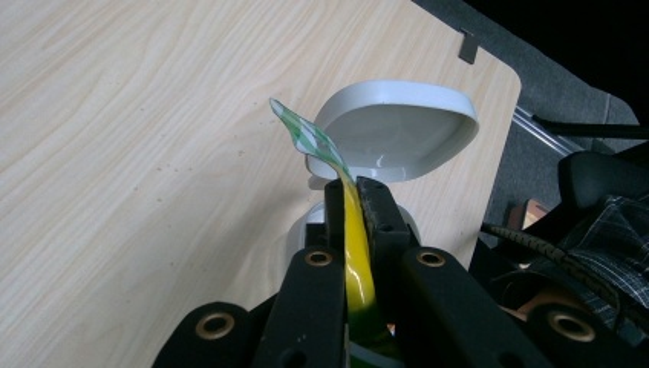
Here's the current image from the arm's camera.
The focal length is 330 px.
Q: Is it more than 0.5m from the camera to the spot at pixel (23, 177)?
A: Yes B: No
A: B: No
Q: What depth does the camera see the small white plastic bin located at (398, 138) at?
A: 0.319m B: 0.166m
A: B: 0.166m
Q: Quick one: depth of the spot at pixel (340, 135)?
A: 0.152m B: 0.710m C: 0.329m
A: A: 0.152m
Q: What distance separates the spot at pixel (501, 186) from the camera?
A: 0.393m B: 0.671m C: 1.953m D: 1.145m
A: D: 1.145m
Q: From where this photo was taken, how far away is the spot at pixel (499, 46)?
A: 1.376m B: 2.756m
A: A: 1.376m
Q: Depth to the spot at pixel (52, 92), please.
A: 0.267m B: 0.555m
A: A: 0.267m
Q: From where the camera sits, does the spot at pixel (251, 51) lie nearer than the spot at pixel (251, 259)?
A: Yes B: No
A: B: No
